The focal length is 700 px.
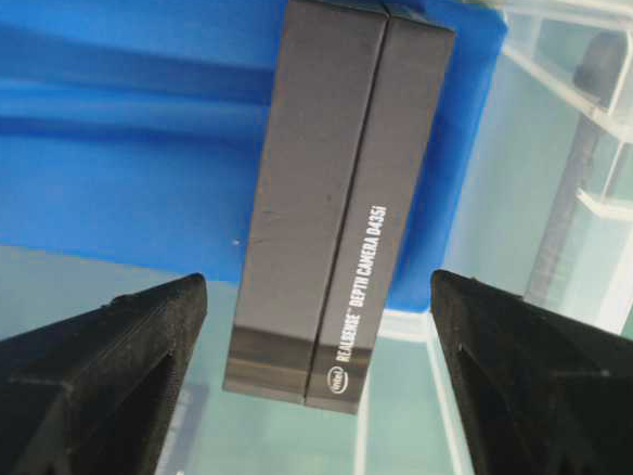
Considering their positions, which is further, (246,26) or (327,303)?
(246,26)

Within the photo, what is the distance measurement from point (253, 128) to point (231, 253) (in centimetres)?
6.4

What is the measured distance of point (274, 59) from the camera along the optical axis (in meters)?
0.312

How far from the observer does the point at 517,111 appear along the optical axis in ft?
0.930

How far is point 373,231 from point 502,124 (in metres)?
0.098

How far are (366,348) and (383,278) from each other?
0.029 meters

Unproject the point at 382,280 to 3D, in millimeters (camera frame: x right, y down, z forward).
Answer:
(23, 15, 245)

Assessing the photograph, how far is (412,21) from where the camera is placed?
0.715ft

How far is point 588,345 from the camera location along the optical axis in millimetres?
102

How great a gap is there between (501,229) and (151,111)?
16.5 cm

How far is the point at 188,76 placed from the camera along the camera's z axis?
0.316 m

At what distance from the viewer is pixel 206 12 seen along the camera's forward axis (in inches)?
11.97

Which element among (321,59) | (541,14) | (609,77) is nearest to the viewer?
(609,77)

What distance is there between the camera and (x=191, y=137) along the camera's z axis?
1.076ft

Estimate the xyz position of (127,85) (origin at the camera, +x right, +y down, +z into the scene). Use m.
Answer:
(-0.085, -0.069, 0.320)

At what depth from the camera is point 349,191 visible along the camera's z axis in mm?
235

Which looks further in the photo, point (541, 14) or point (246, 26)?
point (246, 26)

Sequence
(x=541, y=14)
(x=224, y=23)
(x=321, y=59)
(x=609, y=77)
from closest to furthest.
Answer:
(x=609, y=77)
(x=321, y=59)
(x=541, y=14)
(x=224, y=23)

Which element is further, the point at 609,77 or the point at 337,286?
the point at 337,286

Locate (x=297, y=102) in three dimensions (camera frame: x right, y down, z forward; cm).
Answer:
(-0.6, -4.3, 22.5)

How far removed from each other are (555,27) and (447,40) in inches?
2.24

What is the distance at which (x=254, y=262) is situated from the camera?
24.5cm

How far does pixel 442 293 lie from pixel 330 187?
0.299 feet
